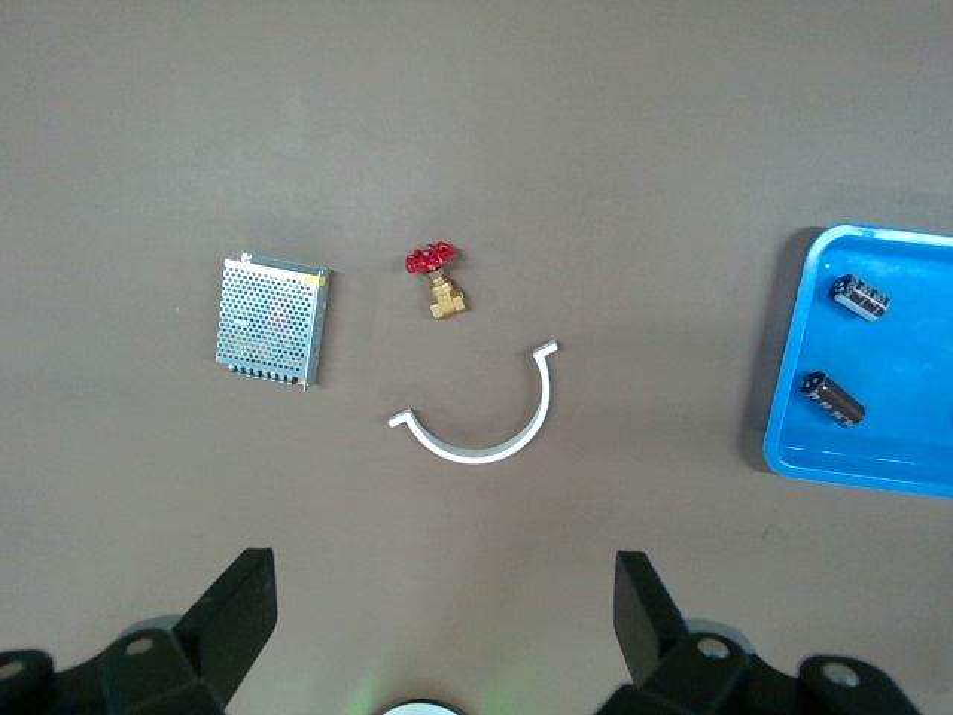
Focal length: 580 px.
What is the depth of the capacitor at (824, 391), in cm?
58.9
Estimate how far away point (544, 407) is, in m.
0.62
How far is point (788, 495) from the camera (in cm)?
64.4
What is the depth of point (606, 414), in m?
0.64
